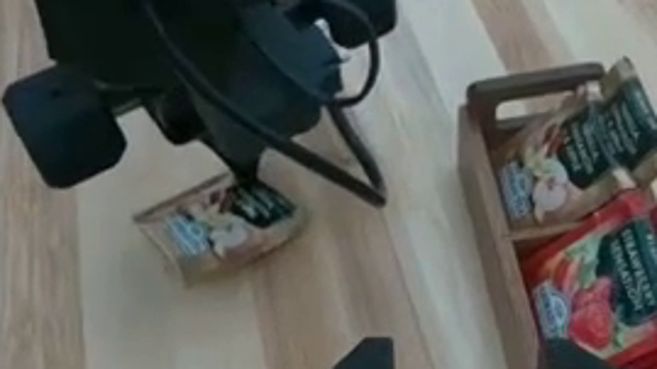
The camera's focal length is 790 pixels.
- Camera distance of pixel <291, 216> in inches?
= 17.1
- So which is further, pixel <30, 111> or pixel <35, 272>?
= pixel <35, 272>
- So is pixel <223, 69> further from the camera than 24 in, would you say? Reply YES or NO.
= NO
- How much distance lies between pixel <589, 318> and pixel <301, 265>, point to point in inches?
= 6.1
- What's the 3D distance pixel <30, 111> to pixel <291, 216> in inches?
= 5.6
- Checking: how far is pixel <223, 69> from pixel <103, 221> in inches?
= 6.7
